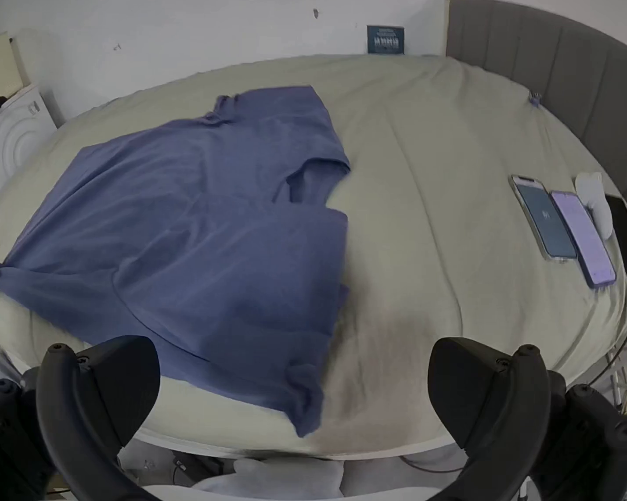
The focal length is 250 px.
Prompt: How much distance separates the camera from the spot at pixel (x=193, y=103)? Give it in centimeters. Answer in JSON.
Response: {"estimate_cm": 52.2}

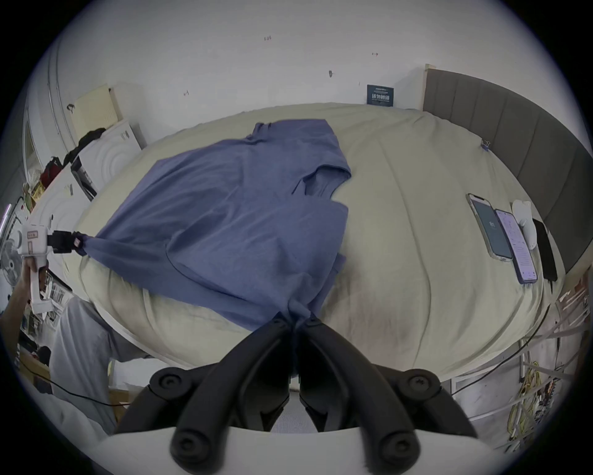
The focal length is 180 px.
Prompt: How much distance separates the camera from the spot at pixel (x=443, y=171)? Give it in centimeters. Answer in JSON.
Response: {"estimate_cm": 29.4}

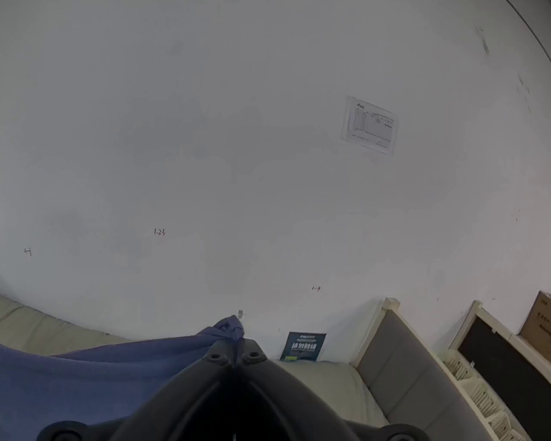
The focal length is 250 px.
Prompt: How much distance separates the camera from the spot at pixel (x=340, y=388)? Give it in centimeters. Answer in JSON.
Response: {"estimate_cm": 81.8}

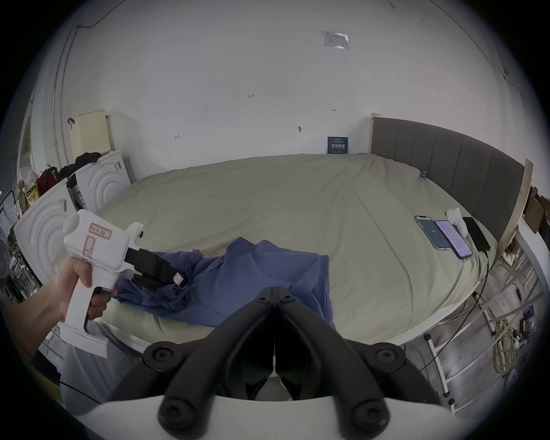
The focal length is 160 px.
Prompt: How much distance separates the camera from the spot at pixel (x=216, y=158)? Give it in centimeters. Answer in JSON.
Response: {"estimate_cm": 121.6}

